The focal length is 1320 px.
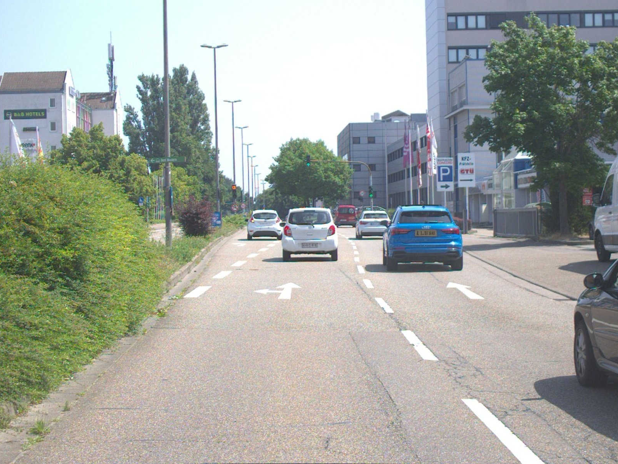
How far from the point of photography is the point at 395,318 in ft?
60.0

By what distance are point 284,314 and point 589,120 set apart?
31.4m

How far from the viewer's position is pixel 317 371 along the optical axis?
40.9 feet

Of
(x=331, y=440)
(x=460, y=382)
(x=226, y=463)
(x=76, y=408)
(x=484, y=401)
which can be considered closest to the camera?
(x=226, y=463)

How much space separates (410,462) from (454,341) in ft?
23.9

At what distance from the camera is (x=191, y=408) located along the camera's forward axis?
10.1 m

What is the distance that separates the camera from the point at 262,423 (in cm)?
946

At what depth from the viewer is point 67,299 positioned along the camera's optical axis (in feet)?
35.9

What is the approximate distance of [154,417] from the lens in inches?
380

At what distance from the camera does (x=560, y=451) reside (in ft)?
27.5

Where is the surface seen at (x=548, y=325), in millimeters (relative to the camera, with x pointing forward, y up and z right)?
(17233, -1203, 3111)

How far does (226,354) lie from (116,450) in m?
5.45

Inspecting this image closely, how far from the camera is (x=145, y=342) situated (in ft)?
48.8

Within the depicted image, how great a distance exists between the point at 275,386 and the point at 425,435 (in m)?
2.57

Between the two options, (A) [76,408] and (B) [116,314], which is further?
(B) [116,314]

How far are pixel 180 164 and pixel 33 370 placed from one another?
27684 millimetres

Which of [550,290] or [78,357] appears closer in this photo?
[78,357]

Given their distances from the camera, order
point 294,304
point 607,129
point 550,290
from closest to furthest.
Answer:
point 294,304 < point 550,290 < point 607,129

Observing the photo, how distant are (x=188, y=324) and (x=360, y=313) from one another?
3100mm

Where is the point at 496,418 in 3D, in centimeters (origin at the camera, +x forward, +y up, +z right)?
(974, -136, 138)

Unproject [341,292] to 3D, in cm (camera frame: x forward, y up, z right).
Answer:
(2379, -108, 58)

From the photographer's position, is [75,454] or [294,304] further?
[294,304]

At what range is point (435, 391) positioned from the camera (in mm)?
11147
